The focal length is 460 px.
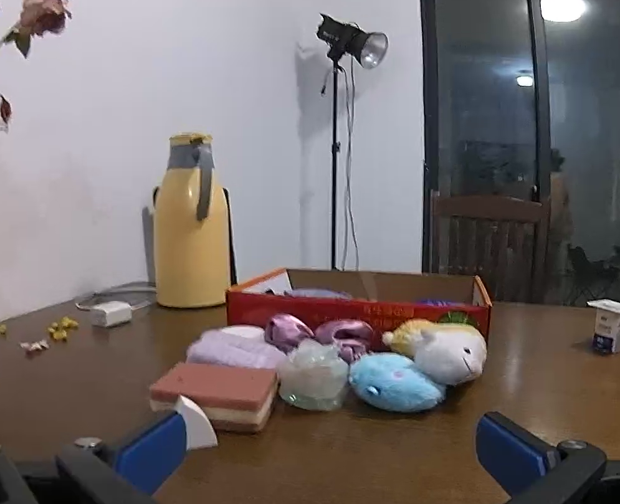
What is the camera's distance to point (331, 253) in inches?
90.38

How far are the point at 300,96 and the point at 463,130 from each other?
0.830m

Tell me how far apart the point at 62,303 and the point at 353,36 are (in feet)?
5.353

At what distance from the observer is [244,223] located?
175.1cm

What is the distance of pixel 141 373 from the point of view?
49.1cm

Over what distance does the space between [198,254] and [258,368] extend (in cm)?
42.4

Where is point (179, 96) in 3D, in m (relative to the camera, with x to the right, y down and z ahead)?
(-0.384, -0.465, 1.279)

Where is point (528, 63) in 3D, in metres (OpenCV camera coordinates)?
(1.088, -0.997, 2.039)

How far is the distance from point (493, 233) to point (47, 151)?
1302 millimetres

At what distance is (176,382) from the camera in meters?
0.384

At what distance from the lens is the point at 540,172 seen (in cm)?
204.3

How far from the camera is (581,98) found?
197.3 cm

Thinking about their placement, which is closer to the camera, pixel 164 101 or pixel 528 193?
pixel 164 101

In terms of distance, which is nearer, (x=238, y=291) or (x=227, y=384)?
(x=227, y=384)

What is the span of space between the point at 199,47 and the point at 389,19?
1.189 m

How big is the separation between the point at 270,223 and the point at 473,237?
0.883 metres

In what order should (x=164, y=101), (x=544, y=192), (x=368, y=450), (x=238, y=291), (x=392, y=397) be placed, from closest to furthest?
(x=368, y=450) < (x=392, y=397) < (x=238, y=291) < (x=164, y=101) < (x=544, y=192)

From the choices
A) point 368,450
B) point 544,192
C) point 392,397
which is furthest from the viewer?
point 544,192

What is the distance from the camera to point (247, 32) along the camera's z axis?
5.464 ft

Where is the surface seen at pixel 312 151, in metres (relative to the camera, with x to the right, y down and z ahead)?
(0.009, -0.503, 2.270)

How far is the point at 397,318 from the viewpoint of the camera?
0.527 m

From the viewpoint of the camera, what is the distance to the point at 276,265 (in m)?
2.062
